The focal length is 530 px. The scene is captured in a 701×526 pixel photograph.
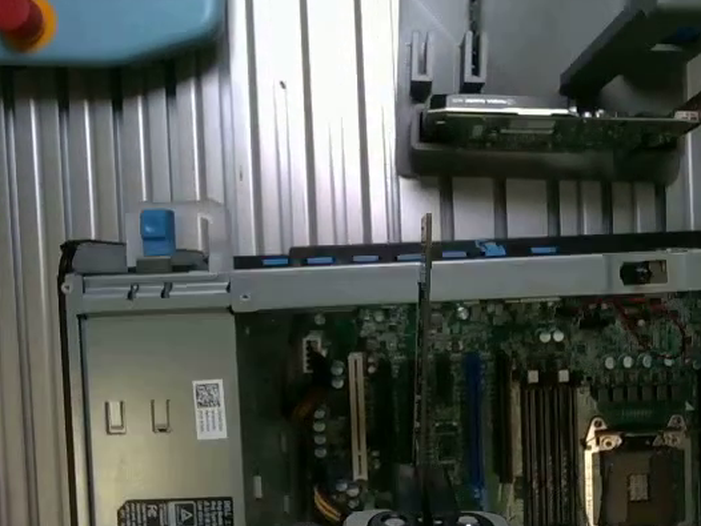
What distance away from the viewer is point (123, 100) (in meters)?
0.401

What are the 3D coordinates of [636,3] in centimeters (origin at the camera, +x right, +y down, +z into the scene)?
(14.6, -13.2, 26.2)

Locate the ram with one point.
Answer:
(425,358)

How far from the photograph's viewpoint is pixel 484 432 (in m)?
0.364

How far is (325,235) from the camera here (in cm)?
39.1

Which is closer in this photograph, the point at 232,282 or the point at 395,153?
the point at 232,282

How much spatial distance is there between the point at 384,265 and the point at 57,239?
0.970ft

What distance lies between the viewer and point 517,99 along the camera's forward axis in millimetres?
304

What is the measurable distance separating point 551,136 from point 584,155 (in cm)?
6.0

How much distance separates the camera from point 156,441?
22.5 cm

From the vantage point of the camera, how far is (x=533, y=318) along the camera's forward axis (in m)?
0.364

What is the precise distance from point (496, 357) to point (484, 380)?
0.018 meters

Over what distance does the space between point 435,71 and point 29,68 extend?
0.991 ft

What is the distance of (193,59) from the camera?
15.65 inches

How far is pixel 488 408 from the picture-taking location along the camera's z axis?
0.364 m

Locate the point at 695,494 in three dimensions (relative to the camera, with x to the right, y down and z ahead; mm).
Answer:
(248, 167, 355)

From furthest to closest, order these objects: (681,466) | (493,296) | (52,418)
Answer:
(52,418), (681,466), (493,296)

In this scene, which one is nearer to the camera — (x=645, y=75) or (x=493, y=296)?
(x=493, y=296)
